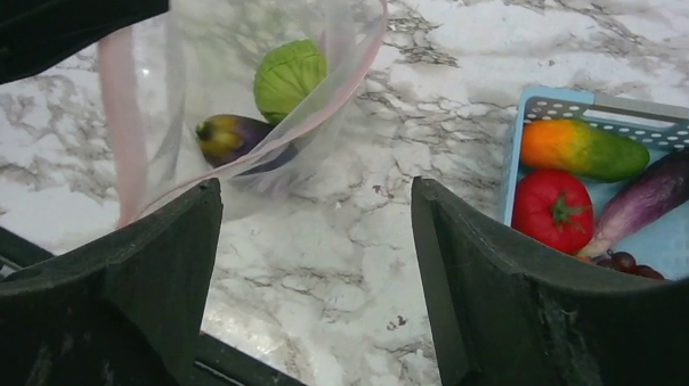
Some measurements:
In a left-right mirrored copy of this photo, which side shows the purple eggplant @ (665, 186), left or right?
left

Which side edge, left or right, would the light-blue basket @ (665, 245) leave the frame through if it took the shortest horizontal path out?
right

